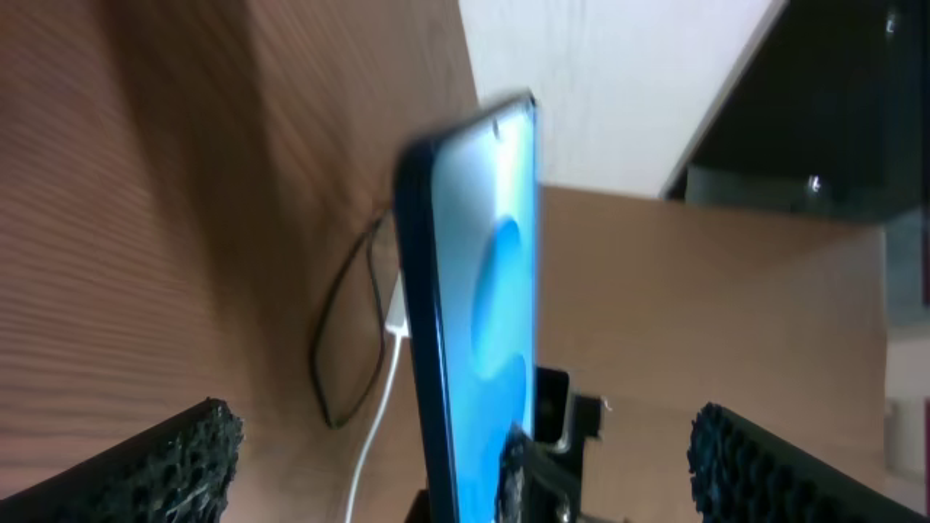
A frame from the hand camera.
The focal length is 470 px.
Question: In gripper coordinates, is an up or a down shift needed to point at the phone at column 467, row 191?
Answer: up

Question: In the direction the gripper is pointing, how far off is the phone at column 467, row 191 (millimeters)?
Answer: approx. 28mm

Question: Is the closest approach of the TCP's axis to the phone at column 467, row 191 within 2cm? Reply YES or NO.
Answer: NO

